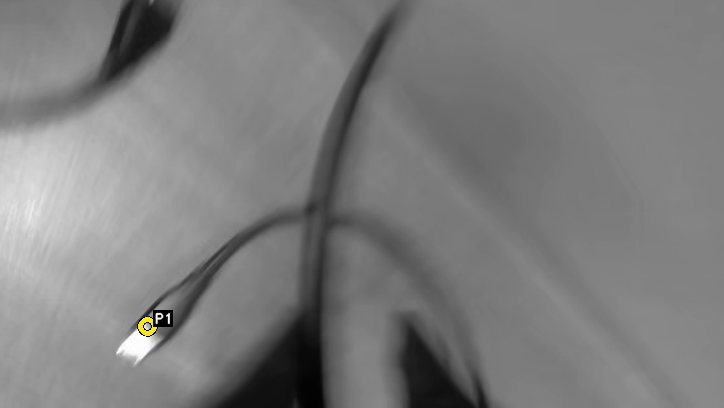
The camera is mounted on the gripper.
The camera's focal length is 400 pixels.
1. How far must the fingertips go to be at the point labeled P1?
122 mm.
